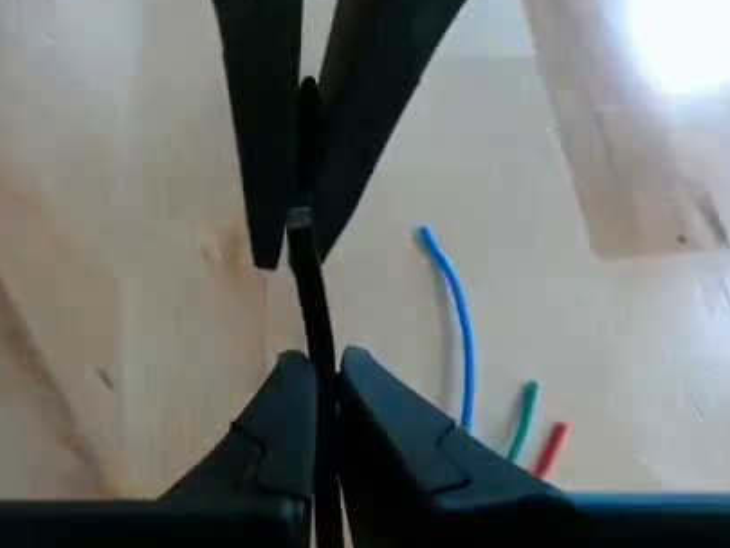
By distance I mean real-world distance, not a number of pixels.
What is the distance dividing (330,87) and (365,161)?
0.012 metres

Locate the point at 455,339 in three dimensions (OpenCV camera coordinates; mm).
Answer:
(24, 18, 164)

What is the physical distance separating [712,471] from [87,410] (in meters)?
0.168

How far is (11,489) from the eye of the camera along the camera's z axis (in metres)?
0.126

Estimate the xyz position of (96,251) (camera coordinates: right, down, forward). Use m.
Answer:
(-0.070, -0.006, 0.146)

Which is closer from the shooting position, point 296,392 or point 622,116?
point 296,392

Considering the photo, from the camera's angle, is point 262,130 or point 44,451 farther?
point 44,451

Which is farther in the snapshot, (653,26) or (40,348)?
(653,26)

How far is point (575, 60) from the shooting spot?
201 mm

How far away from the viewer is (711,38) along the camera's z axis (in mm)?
217

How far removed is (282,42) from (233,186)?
89 millimetres

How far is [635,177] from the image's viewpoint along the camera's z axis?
0.193 m

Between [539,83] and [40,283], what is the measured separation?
0.160 metres

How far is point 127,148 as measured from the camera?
155 millimetres

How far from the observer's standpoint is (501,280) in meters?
0.172

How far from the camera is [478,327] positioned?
0.167 meters

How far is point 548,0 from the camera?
20.6 cm
